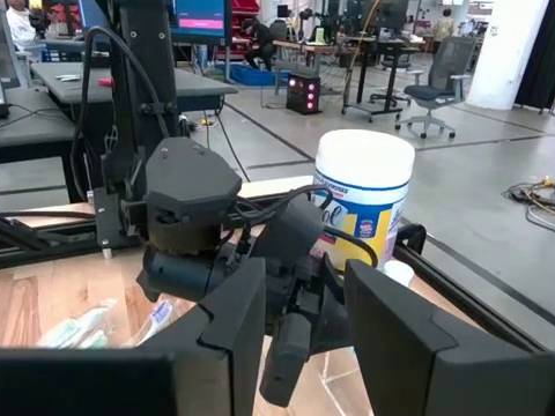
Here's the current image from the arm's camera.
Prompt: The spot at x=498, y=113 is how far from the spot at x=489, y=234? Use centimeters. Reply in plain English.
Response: Straight-line distance, the spot at x=489, y=234 to the spot at x=498, y=113: 403.2 centimeters.

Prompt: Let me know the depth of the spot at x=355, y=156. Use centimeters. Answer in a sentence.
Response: The camera is separated from the spot at x=355, y=156 by 38.9 centimeters.

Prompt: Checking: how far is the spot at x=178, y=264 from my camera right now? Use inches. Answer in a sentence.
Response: In camera coordinates, the spot at x=178, y=264 has a depth of 11.4 inches.

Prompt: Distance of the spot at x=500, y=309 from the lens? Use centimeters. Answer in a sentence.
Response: The spot at x=500, y=309 is at a depth of 182.8 centimeters.

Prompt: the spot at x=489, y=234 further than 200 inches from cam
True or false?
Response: False.

